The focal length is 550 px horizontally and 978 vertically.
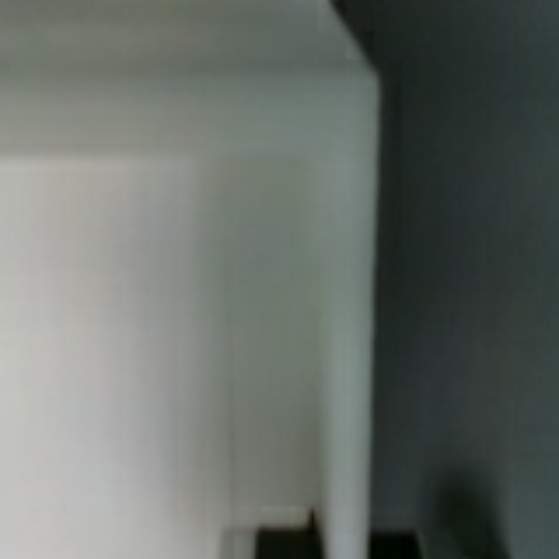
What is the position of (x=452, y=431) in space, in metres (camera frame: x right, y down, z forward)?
(0.063, 0.031, 0.199)

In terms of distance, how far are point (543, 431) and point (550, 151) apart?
59 millimetres

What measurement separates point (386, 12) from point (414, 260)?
47 millimetres

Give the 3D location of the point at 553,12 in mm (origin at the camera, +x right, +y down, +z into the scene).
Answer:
(85, -47, 170)

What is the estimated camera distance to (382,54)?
171 mm

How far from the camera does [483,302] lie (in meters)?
0.188

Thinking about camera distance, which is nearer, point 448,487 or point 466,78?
point 466,78

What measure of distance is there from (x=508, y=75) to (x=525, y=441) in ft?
0.252

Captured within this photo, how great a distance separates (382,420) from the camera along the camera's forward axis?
0.197 m

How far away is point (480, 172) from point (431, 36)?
0.031 m

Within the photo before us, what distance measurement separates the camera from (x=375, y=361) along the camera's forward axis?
0.193 m

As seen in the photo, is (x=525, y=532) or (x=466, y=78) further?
(x=525, y=532)

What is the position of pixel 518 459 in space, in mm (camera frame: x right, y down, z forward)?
(88, 37, 201)

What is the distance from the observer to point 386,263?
0.184m

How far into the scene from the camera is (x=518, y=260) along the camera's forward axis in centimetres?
18.6

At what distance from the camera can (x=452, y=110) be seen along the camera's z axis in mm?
175

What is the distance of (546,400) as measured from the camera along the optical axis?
0.645 ft

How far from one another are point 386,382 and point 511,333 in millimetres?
45

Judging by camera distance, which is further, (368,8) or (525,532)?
(525,532)

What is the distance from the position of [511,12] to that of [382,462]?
0.316 ft

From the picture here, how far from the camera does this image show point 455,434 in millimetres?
199
